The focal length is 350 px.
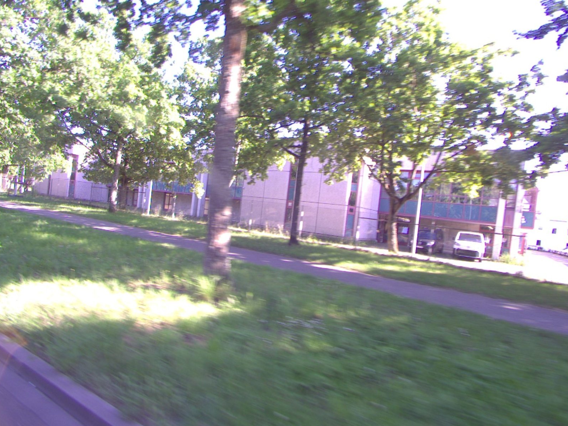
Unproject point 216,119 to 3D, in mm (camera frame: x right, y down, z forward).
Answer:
(-995, -1319, 5197)

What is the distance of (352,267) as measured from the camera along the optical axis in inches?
391

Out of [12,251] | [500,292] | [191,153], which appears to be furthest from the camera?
[191,153]

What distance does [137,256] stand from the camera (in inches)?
320

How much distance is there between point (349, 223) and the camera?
27.8m

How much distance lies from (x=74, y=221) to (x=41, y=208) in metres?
6.04

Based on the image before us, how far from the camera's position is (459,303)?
274 inches

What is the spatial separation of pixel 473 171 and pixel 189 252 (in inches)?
434

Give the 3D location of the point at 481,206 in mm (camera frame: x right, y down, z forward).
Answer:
(15240, -492, 26731)

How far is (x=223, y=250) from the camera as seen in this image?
5.18m

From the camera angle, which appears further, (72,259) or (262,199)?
(262,199)

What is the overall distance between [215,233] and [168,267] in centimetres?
196

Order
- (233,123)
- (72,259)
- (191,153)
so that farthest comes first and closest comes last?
(191,153)
(72,259)
(233,123)

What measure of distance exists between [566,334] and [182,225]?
15544 mm

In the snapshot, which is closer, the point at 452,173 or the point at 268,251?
the point at 268,251

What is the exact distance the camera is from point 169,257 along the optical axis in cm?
816

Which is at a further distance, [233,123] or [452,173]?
[452,173]

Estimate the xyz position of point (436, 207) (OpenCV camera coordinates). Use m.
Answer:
(12.55, -0.47, 28.60)

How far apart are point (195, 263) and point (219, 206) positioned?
123 inches

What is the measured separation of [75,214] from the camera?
1805 cm

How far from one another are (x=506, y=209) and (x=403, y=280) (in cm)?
2164

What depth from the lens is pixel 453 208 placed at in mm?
27840

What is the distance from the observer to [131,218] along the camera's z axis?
19.4 meters
